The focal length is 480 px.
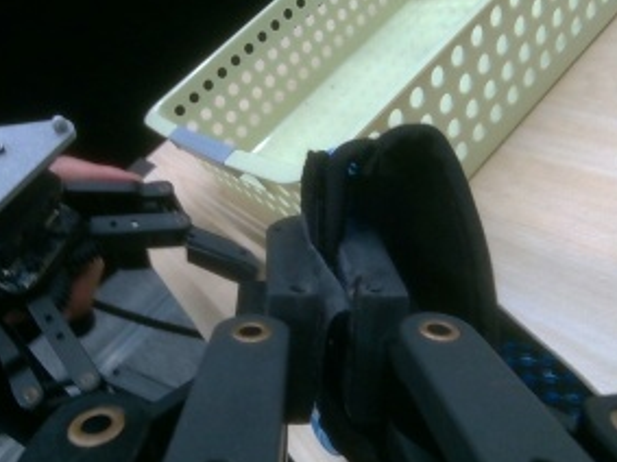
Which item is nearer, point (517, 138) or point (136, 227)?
point (136, 227)

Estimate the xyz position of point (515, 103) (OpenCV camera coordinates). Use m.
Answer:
(0.111, -0.069, 0.263)

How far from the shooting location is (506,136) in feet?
0.885

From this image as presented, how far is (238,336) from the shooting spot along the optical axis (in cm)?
6.8

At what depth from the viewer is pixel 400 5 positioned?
43.9cm

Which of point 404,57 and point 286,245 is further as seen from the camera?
point 404,57

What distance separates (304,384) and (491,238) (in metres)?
0.181

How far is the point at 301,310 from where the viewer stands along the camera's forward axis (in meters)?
0.075

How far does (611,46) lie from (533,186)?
112 mm

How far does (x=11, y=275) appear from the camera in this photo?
0.200m

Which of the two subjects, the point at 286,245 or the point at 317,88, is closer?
the point at 286,245

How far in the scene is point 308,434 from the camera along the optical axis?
210 millimetres

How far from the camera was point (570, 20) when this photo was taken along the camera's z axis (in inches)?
10.42

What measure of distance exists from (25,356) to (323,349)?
16.5 centimetres

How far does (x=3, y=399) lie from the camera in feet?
1.375

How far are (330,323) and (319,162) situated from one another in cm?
3.8

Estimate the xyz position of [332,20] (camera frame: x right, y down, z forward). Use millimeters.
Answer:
(20, -182, 407)
